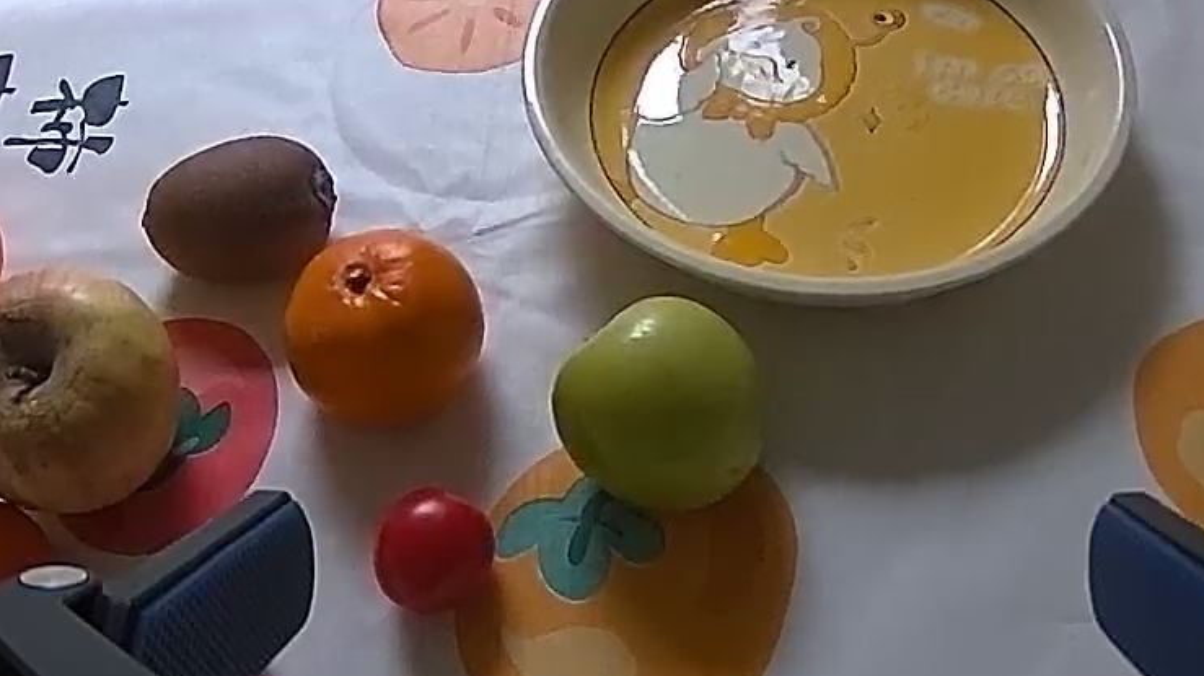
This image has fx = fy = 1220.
Q1. What's the length of the vector from the green apple at (657, 401) to the worktop cloth at (1004, 390)?
A1. 11.1cm

Q2. What's the length of the vector from the big blotchy apple at (59, 393) to the empty bowl at (572, 129)?
A2. 18.3cm

Q3. Which object has the greater depth, the green apple at (657, 401) or the empty bowl?
A3. The empty bowl

Q4. Estimate the camera's range to the worktop cloth.
A4. 35.1cm

Q5. What is the distance between the camera and the big blotchy apple at (59, 393)?
A5. 29.7cm

Q6. What width must the gripper clear to close on the green apple at (657, 401)?
A6. 5.6cm

